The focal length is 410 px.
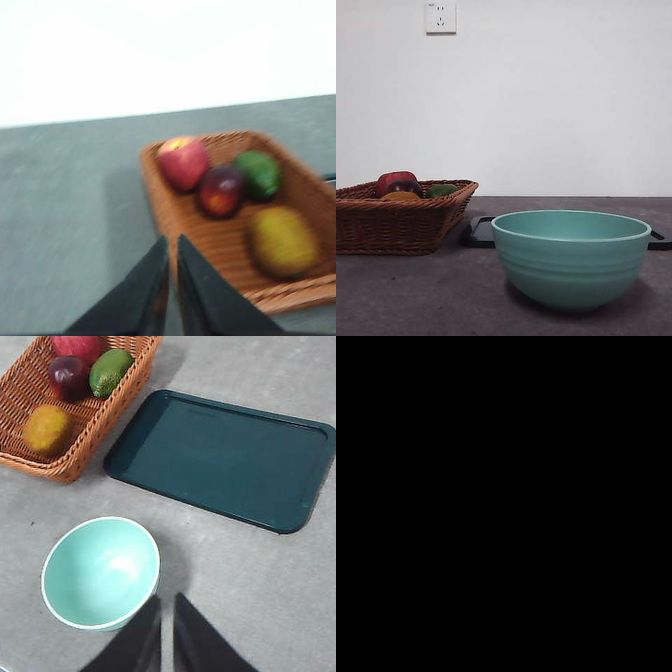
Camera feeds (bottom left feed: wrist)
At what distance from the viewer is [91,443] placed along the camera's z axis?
0.522 meters

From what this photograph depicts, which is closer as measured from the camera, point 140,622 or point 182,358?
point 140,622

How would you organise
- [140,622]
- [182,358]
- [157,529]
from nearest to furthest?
1. [140,622]
2. [157,529]
3. [182,358]

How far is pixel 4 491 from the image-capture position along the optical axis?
1.845ft

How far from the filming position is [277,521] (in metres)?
0.458

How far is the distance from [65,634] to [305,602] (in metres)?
0.247

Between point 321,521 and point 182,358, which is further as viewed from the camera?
point 182,358

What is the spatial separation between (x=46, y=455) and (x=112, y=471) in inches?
3.61

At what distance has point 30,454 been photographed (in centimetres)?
57.9

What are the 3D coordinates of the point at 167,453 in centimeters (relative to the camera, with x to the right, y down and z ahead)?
(-0.1, -6.6, 54.3)

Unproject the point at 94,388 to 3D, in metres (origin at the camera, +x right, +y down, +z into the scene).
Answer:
(-0.102, -0.160, 0.581)

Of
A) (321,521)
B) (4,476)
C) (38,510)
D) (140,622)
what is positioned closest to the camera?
(140,622)

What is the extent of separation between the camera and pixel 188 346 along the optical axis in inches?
26.05

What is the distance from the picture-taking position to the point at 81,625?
39.0cm

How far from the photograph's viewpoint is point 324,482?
48.2 centimetres

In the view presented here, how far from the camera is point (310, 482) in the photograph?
479mm

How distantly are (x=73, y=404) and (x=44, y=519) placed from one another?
192 mm

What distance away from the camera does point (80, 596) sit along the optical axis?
43.6 cm

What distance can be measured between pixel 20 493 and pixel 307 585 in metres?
0.376

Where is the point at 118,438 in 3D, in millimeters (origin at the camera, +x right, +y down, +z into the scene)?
(-68, -91, 574)

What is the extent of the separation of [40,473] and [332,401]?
0.382 meters

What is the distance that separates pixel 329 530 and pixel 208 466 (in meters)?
0.161

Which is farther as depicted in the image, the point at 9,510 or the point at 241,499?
the point at 9,510
